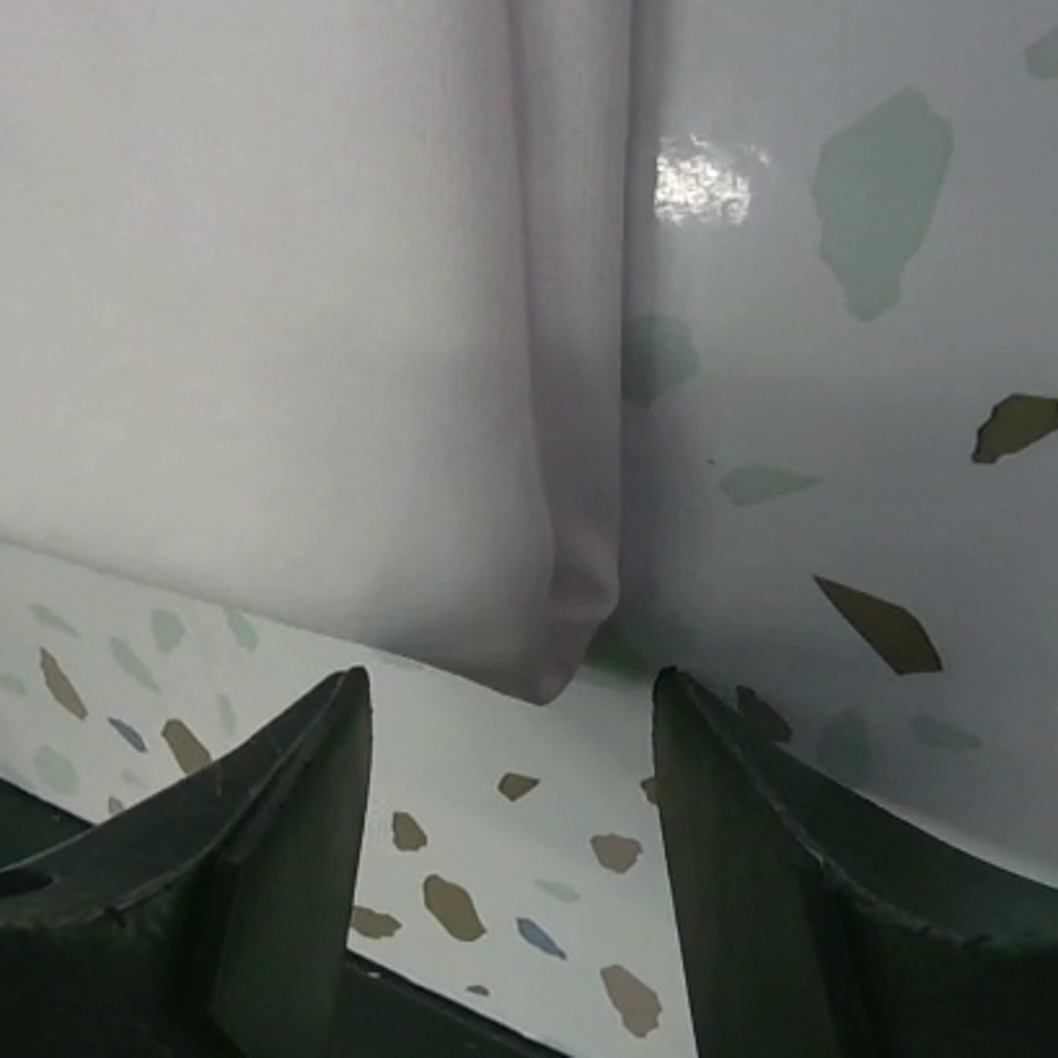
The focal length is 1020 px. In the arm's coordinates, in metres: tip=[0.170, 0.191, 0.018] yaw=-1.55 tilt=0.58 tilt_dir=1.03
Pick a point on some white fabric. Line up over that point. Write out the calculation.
White fabric: at (174, 259)
Where the gripper would land: (547, 647)
Gap right in the image ≈ -0.044 m
Gap up in the image ≈ 0.059 m
Image right, in the arm's axes = (cos(yaw), sin(yaw)) = (cos(-1.55), sin(-1.55)) = (0.021, -1.000)
Image up, in the arm's axes = (-sin(yaw), cos(yaw)) = (1.000, 0.021)
Move = gap right * image right + gap up * image up = -0.044 * (0.021, -1.000) + 0.059 * (1.000, 0.021) = (0.058, 0.045) m
Goal = tip + move = (0.170, 0.191) + (0.058, 0.045) = (0.228, 0.236) m
Distance to move = sqrt(0.058^2 + 0.045^2) = 0.073 m
Lined up before moving (within 0.02 m)? 0.073 >= 0.02, so no
